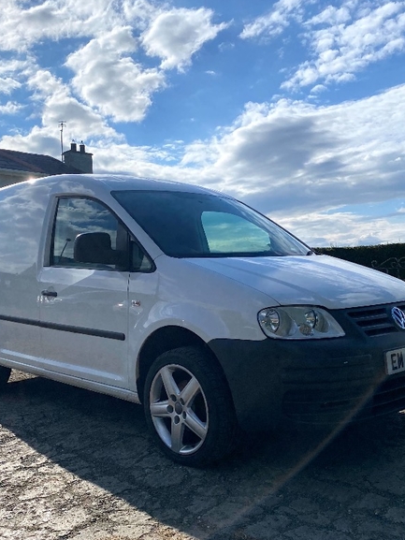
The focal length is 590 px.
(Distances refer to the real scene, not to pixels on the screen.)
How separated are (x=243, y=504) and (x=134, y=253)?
5.70ft

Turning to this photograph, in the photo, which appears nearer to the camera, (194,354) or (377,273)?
(194,354)

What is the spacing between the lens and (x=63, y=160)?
24.0 meters

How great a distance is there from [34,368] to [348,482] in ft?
8.87

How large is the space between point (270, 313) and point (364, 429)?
150cm

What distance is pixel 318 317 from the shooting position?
10.6 ft

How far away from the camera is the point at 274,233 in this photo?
4831 millimetres

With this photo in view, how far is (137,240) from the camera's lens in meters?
3.92

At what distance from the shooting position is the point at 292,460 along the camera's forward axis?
3.56m

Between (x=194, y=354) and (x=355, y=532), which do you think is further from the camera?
(x=194, y=354)

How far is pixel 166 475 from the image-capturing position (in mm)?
3387

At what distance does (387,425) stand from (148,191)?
2451 millimetres

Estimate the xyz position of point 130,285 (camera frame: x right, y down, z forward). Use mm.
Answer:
(-471, 104, 3848)

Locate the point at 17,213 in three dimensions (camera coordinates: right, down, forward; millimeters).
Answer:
(-1635, -495, 5186)

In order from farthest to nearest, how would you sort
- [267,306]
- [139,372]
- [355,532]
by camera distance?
[139,372]
[267,306]
[355,532]

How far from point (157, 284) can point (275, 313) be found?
859 millimetres

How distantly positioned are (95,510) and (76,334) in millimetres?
1534

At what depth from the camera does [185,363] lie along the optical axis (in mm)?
3394

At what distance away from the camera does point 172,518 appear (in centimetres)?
286

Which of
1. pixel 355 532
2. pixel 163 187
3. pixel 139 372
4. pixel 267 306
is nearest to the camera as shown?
pixel 355 532

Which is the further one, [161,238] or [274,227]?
[274,227]

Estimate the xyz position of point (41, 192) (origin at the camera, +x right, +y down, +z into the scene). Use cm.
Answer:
(-135, -65, 495)

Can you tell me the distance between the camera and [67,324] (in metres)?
4.31
